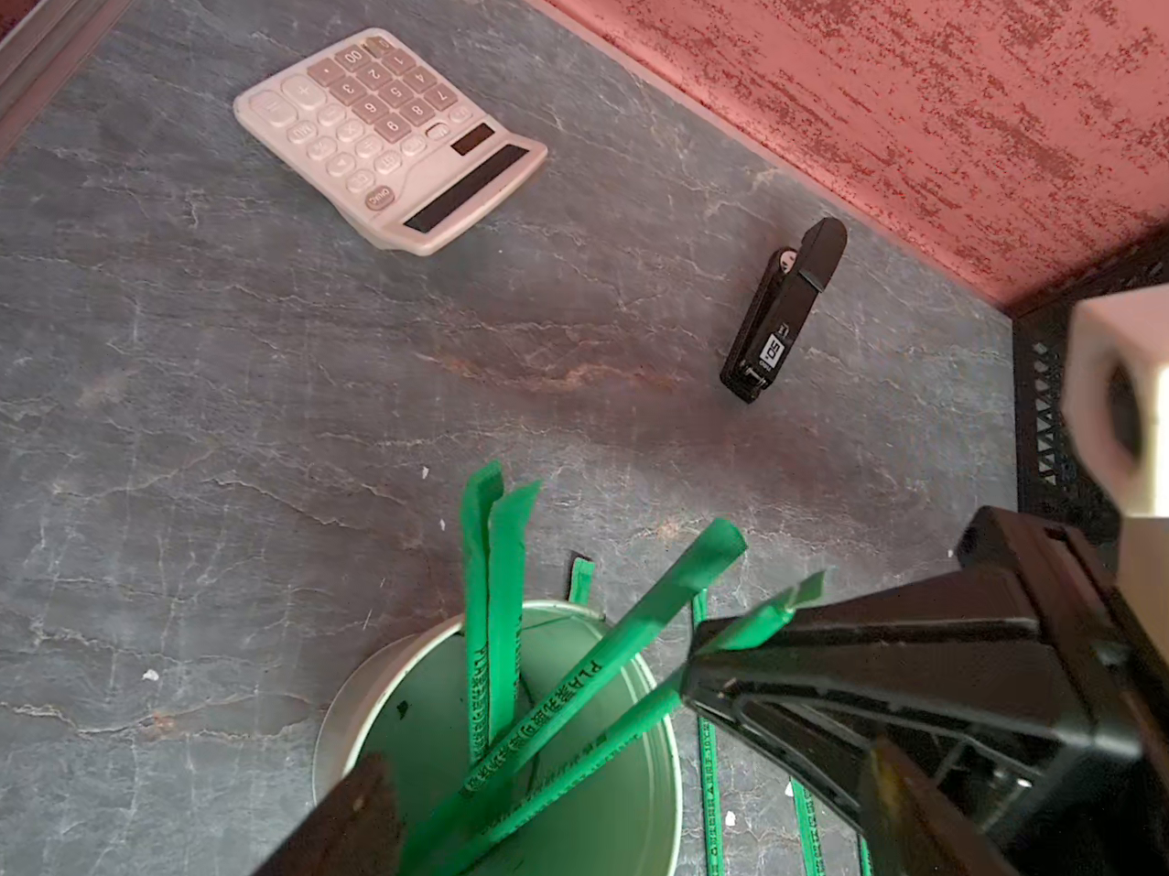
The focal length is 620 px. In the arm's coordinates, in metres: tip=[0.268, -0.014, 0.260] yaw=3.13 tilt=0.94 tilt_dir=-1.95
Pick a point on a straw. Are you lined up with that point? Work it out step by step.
Straw: at (522, 739)
Where the gripper would land if lowered straight down: (401, 720)
Gap right in the picture ≈ 0.024 m
Gap up in the picture ≈ -0.002 m
Picture right, in the arm's axes = (cos(yaw), sin(yaw)) = (cos(3.13), sin(3.13)) = (-1.000, 0.012)
Picture up, in the arm's axes = (-sin(yaw), cos(yaw)) = (-0.012, -1.000)
Move = gap right * picture right + gap up * picture up = 0.024 * (-1.000, 0.012) + (-0.002) * (-0.012, -1.000) = (-0.024, 0.002) m
New position = tip + move = (0.268, -0.014) + (-0.024, 0.002) = (0.244, -0.012) m
Length of the move = sqrt((-0.024)^2 + 0.002^2) = 0.024 m
Lined up (within 0.02 m)? 0.024 >= 0.02, so no
